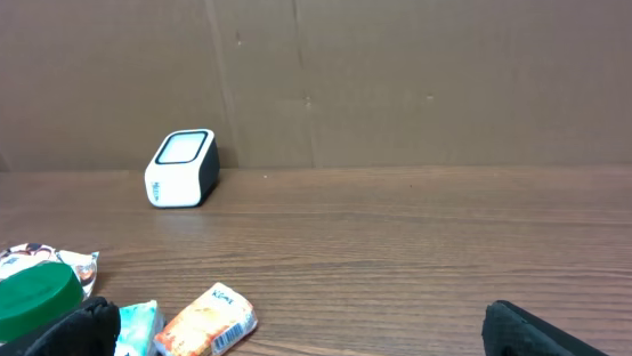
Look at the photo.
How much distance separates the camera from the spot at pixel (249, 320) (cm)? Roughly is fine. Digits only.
32
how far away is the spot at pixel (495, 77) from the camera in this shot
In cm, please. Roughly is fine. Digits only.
53
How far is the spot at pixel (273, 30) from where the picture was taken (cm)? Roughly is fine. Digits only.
58
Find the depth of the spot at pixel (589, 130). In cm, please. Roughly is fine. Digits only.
54
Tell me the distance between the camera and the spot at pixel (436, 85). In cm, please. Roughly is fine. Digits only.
56
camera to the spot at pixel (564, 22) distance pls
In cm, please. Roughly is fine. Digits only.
49
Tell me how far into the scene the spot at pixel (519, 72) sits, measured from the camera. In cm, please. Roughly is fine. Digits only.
53
